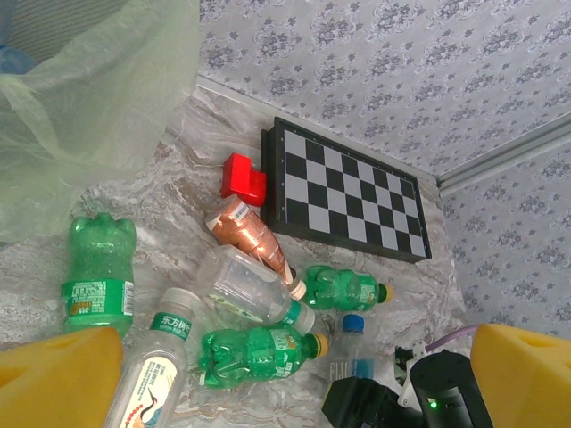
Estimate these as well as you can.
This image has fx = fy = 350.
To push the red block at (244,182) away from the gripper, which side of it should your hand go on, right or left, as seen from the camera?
right
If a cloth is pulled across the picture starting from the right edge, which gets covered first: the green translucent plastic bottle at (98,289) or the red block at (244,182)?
the red block
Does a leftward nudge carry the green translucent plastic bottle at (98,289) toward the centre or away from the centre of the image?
away from the centre
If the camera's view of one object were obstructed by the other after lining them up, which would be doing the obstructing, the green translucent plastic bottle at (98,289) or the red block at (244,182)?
the green translucent plastic bottle
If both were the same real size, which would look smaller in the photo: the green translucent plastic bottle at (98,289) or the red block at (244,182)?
the red block
